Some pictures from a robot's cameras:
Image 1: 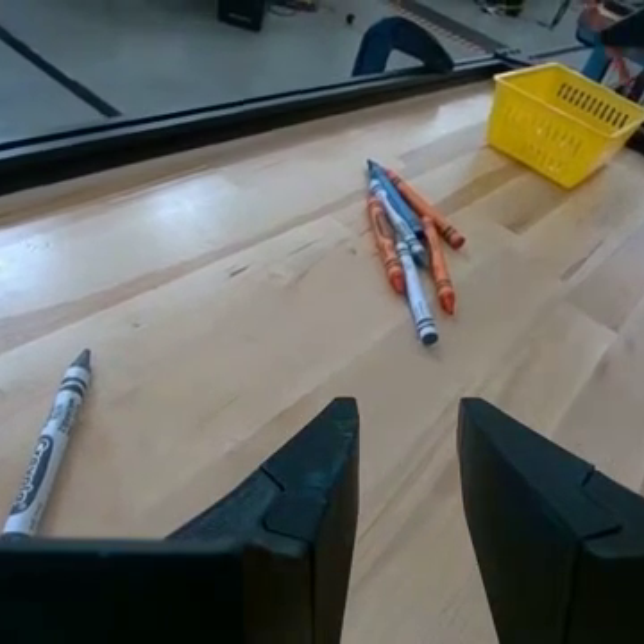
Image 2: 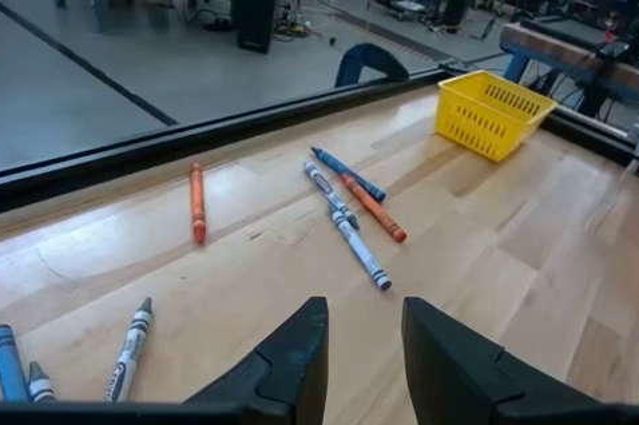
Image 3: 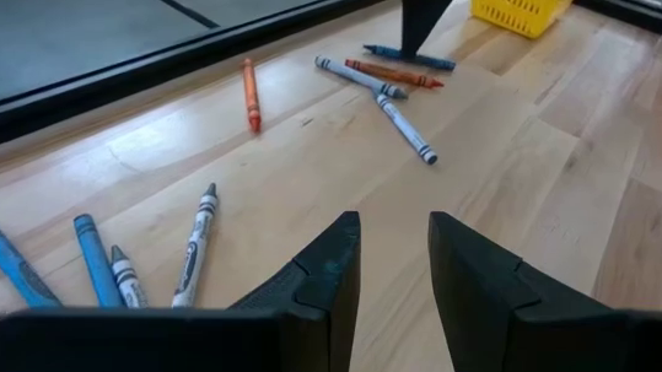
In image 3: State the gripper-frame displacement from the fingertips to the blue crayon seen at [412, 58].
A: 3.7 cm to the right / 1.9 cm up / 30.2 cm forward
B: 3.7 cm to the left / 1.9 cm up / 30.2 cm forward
A
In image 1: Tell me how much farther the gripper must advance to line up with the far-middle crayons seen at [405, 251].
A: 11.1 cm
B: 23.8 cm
B
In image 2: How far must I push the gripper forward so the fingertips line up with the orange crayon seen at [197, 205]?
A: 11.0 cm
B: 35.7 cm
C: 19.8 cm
C
